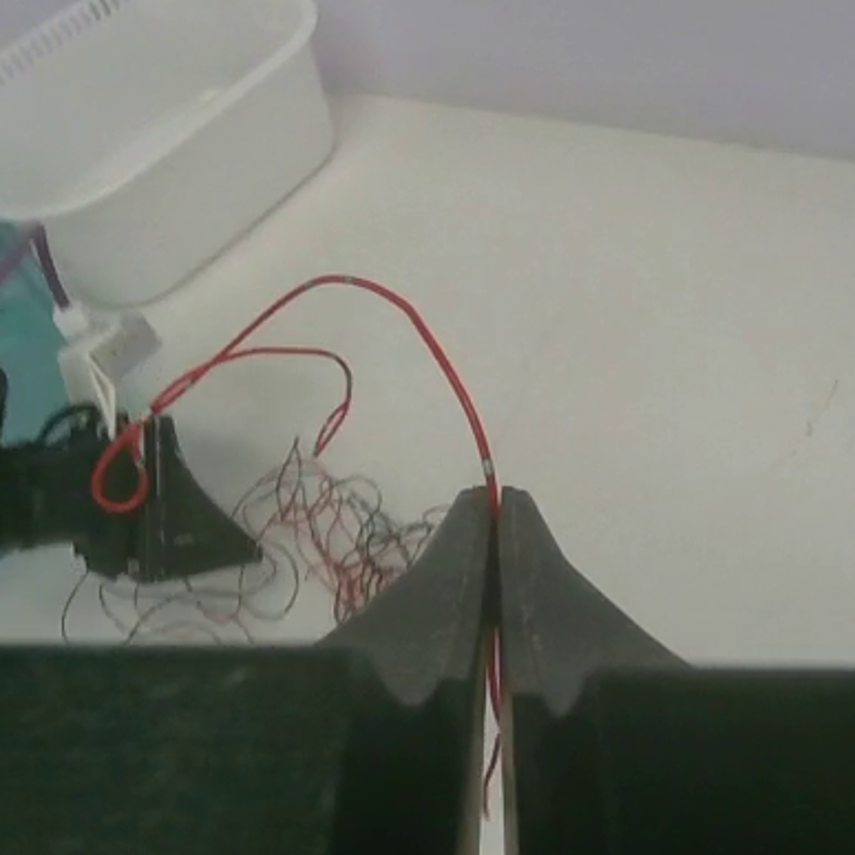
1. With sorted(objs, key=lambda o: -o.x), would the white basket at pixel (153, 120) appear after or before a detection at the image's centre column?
after
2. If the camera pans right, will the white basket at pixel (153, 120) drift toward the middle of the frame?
no
